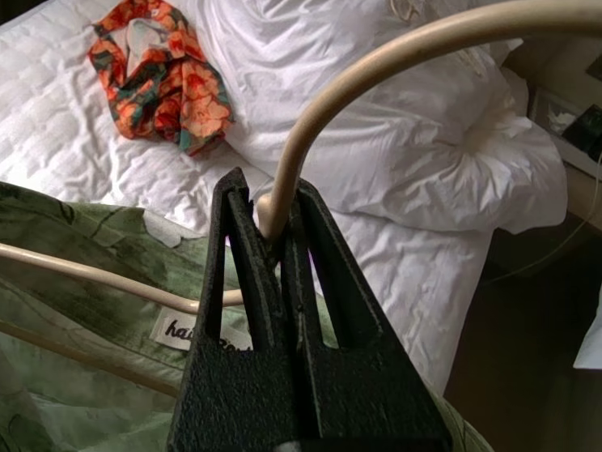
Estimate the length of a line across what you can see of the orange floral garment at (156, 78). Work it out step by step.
True size ≈ 22.8 cm
Endpoints: (109, 106), (201, 52)
Size in the image = sqrt((201 - 109)^2 + (106 - 52)^2) = 107 px
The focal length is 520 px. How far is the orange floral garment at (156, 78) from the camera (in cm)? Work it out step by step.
Depth = focal length * true size / size in the image = 520 * 22.8 / 107 = 110.8 cm
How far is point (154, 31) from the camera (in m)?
1.149
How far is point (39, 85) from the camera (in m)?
1.097
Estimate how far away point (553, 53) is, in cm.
161.4
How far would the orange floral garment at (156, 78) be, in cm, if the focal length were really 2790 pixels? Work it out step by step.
Depth = focal length * true size / size in the image = 2790 * 22.8 / 107 = 594.5 cm
